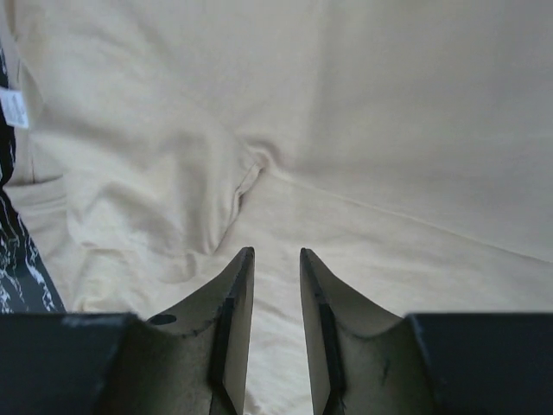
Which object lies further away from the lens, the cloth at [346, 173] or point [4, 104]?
Point [4, 104]

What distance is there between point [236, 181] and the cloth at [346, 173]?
7.4cm

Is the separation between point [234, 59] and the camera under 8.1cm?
No

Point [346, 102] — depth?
18.0cm

